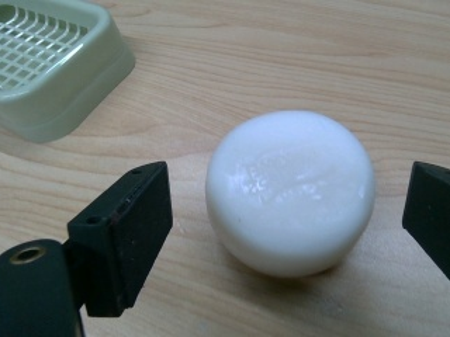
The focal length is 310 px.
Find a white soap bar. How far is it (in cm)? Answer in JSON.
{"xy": [290, 184], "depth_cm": 10.9}
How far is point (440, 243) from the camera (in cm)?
8.3
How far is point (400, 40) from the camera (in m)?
0.20
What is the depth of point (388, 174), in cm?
15.1
